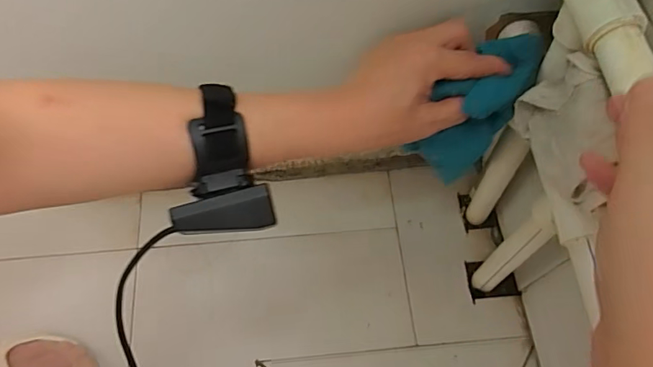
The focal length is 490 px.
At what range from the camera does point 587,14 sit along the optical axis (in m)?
0.284

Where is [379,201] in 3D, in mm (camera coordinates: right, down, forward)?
(63, 21, 576)

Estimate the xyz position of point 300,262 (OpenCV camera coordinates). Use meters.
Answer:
(-0.030, 0.090, 0.550)

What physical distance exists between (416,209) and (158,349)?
327 mm

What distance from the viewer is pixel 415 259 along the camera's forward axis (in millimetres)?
542

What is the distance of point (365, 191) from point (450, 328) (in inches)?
7.06

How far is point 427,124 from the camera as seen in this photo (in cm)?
34.1

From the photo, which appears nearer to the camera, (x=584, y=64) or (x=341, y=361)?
(x=584, y=64)

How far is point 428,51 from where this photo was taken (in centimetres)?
32.7

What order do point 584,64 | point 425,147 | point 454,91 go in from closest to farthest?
point 584,64, point 454,91, point 425,147

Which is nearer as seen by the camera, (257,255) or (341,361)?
(341,361)

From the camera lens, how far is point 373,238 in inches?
21.93

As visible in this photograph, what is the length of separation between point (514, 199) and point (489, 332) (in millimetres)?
147

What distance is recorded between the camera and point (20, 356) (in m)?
0.460

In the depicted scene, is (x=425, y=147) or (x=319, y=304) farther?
(x=319, y=304)

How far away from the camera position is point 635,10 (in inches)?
10.58

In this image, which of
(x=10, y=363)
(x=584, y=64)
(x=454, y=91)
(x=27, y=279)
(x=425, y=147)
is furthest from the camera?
(x=27, y=279)

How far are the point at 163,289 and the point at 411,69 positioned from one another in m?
0.376

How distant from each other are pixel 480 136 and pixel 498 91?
40 mm

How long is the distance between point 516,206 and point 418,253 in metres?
0.120

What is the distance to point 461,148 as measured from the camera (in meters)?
0.386

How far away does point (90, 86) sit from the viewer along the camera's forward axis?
0.287 metres

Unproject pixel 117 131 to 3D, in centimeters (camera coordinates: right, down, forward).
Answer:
(-12.3, -3.1, 28.5)
